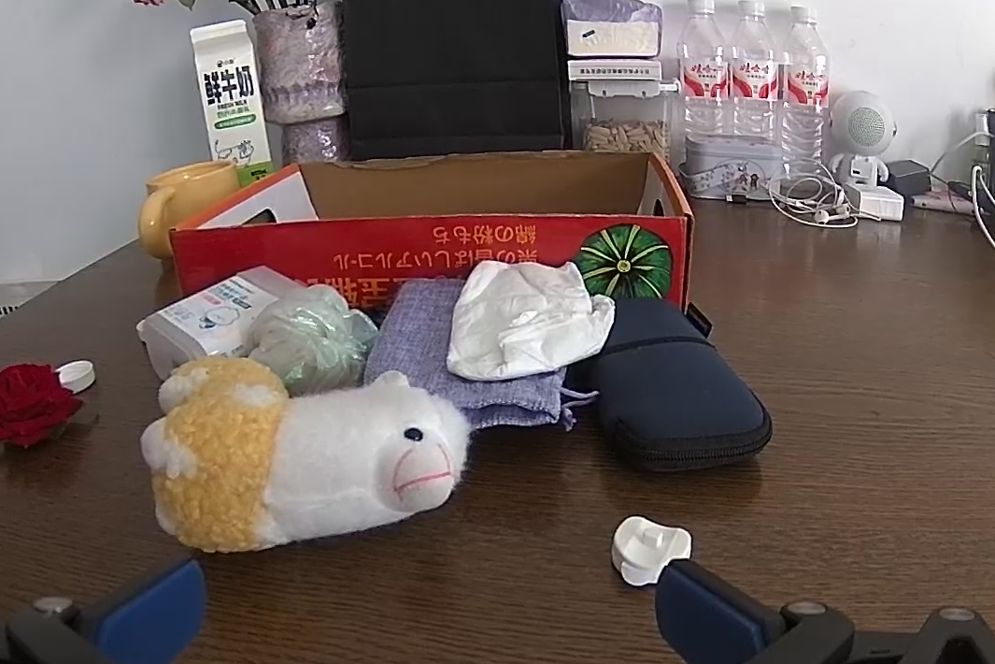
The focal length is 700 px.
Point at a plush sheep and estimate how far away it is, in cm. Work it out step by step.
Position in the image: (251, 469)
Edge pixels: (142, 451), (464, 464)
Apparent size = √((464 − 142)² + (464 − 451)²) = 322 px
Physical size ≈ 11.2 cm
Depth = focal length × physical size / apparent size = 700 × 11.2 / 322 = 24.3 cm
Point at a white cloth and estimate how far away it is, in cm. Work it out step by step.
Position in the image: (521, 321)
Edge pixels: (452, 320), (611, 323)
Apparent size = √((611 − 452)² + (323 − 320)²) = 159 px
Physical size ≈ 7.6 cm
Depth = focal length × physical size / apparent size = 700 × 7.6 / 159 = 33.5 cm
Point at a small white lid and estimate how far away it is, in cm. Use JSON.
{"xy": [646, 544], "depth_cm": 22.7}
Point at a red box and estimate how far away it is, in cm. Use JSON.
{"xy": [361, 228], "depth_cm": 39.5}
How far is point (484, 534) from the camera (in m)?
0.254
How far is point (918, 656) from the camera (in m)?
0.067
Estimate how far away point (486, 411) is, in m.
0.281
